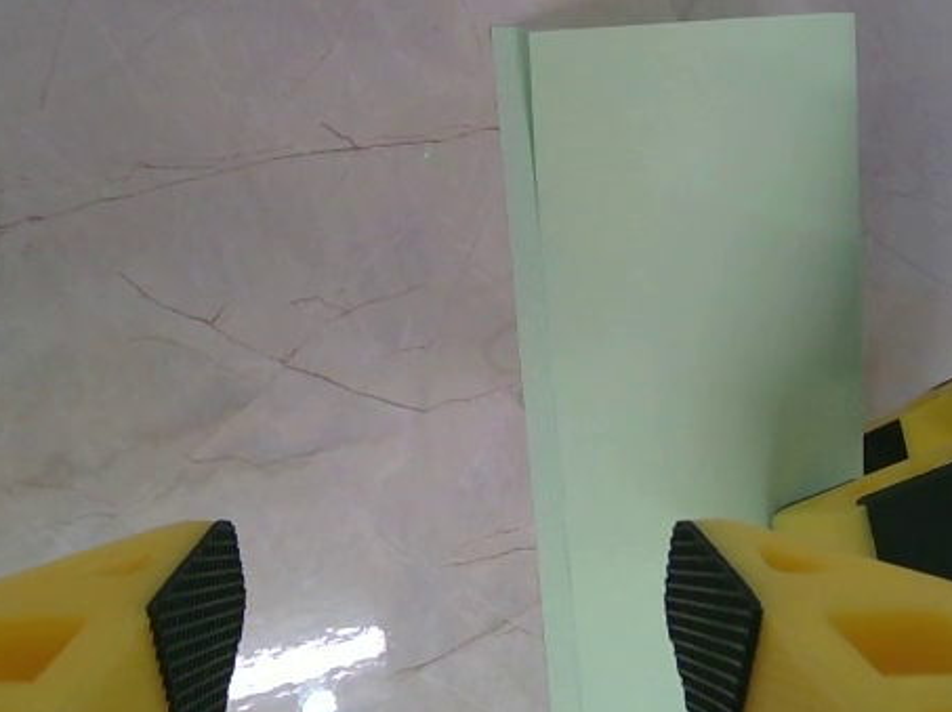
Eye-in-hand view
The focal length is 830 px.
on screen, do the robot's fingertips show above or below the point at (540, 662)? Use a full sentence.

In the image, the robot's fingertips are above the point at (540, 662).

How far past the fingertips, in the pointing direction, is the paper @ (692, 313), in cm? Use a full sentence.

Only counting the approach direction, the paper @ (692, 313) is forward of the fingertip plane by 10.1 centimeters.

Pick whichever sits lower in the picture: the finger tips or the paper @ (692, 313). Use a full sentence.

In the picture, the finger tips appear lower than the paper @ (692, 313).

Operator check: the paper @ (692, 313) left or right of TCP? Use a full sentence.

Aligning the TCP with the paper @ (692, 313) requires a shift to the right.

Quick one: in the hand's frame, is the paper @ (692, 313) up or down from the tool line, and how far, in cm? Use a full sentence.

The up/down offset of the paper @ (692, 313) from the tool axis, in the tool frame, is 2.7 centimeters down.

